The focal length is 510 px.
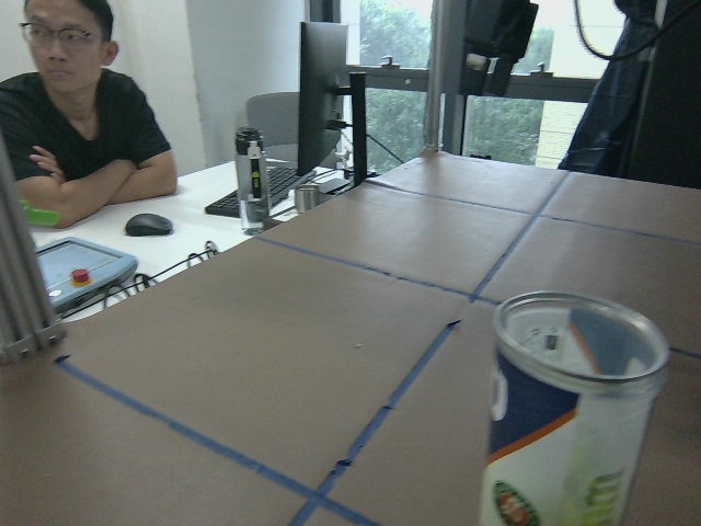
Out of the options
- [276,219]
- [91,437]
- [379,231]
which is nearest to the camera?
[91,437]

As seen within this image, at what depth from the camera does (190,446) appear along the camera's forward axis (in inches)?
17.95

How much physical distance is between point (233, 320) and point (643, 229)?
0.778 meters

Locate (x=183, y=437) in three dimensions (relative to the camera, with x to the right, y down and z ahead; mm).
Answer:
(-153, 157, 466)

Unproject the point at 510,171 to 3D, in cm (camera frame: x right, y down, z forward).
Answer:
(42.1, -24.9, 134.2)

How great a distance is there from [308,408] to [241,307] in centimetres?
22.6

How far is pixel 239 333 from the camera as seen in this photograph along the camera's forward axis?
626mm

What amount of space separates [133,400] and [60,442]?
72 mm

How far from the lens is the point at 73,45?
3.794 feet

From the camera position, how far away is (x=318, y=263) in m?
0.809

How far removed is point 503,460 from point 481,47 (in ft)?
1.483

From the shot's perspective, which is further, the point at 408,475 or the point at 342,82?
the point at 342,82

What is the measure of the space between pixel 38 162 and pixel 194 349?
2.881ft

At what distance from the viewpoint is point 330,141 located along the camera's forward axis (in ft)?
4.368

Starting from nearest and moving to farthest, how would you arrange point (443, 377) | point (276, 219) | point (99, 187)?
point (443, 377) → point (276, 219) → point (99, 187)

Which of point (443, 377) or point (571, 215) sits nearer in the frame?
point (443, 377)

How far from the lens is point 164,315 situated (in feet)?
2.167

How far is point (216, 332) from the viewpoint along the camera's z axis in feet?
2.052

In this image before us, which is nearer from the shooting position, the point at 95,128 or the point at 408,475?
the point at 408,475

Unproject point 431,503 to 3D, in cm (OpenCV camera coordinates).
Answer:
(6.3, 18.8, 40.4)

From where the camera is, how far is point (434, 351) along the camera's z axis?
1.957ft

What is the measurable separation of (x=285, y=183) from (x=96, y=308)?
2.445 ft

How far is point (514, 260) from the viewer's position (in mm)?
831
